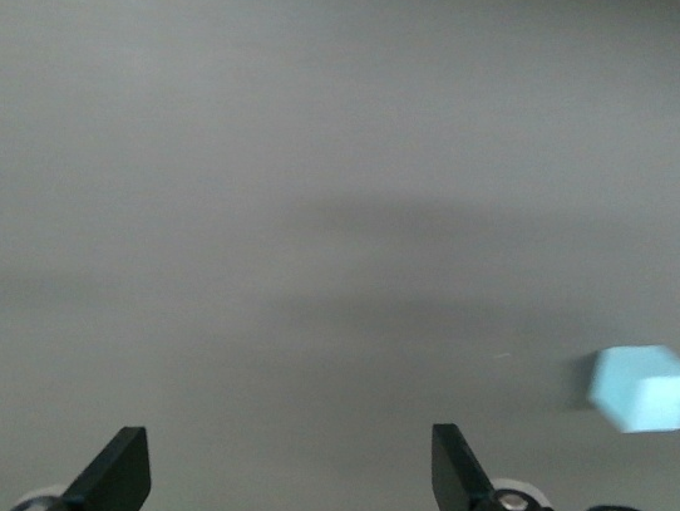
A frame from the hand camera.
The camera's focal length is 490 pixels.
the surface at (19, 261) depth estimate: 432 mm
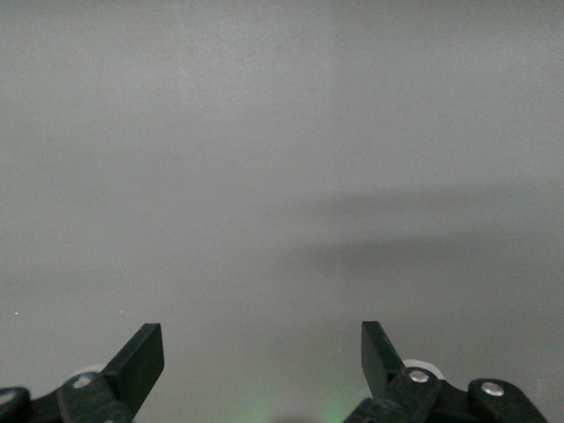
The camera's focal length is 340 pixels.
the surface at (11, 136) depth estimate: 515 mm
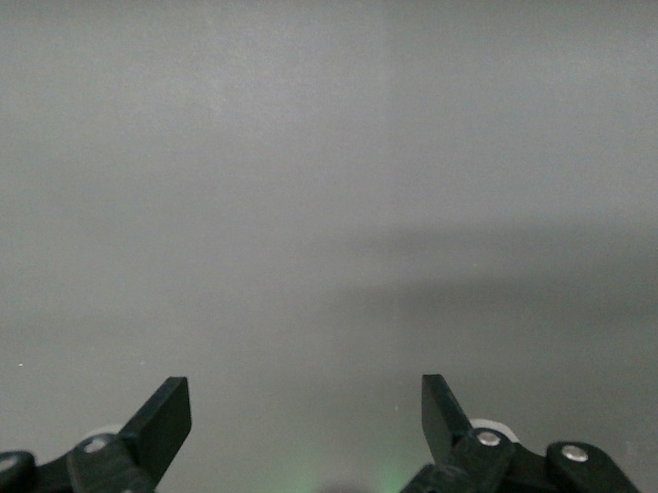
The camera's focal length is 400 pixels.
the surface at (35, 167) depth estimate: 520 mm
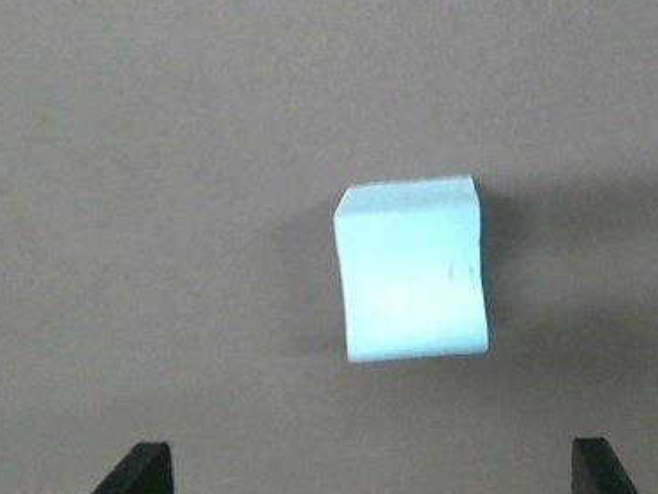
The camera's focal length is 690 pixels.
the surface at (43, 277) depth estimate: 358 mm
